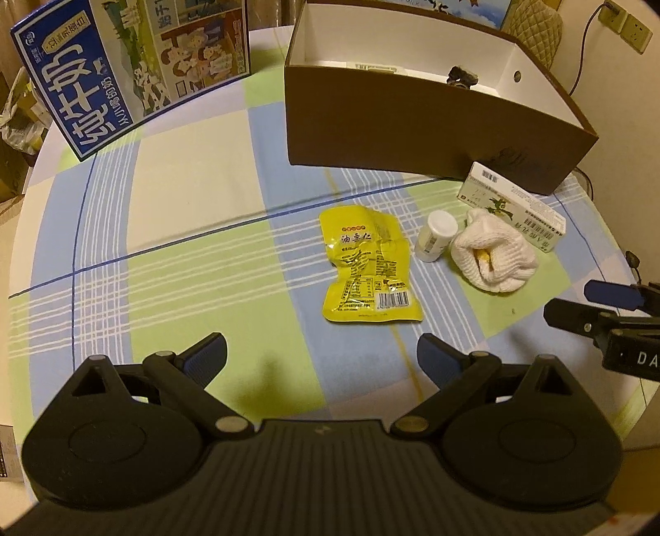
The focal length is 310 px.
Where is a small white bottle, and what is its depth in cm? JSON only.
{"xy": [435, 237], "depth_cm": 23.4}
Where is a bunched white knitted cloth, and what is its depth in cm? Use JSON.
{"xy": [493, 258], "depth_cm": 23.1}
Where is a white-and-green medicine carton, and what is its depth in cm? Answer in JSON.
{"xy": [514, 205], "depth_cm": 26.8}
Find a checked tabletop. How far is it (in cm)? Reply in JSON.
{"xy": [186, 255], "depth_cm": 26.1}
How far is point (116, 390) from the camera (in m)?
0.063
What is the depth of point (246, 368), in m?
0.221
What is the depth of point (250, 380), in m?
0.217
